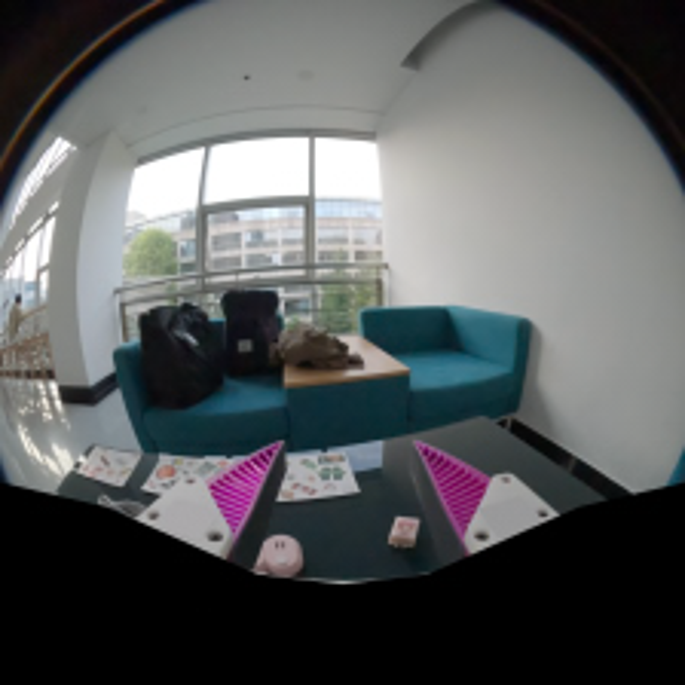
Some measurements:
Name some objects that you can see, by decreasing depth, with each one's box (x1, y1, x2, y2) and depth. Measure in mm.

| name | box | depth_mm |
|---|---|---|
| teal sofa | [113, 306, 529, 456] | 1326 |
| black backpack | [220, 291, 278, 376] | 1279 |
| brown cloth jacket | [278, 324, 364, 370] | 991 |
| wooden side table | [284, 336, 410, 450] | 950 |
| black backpack | [138, 303, 223, 410] | 868 |
| small pink box | [388, 517, 419, 547] | 317 |
| pink round case | [254, 535, 303, 578] | 265 |

